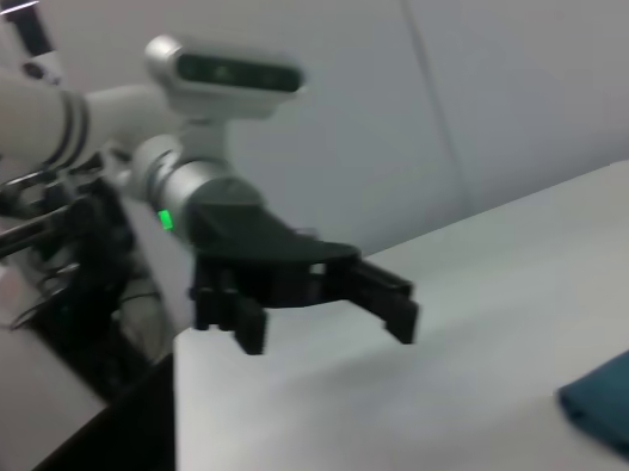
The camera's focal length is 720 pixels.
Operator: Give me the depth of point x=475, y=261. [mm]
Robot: 711 mm, roughly.
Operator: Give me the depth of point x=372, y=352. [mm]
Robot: 595 mm, roughly.
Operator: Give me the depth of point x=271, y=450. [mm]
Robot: 502 mm, roughly.
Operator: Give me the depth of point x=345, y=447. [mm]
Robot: 472 mm, roughly.
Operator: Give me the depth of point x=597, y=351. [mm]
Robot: 473 mm, roughly.
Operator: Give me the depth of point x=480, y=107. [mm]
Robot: 903 mm, roughly.
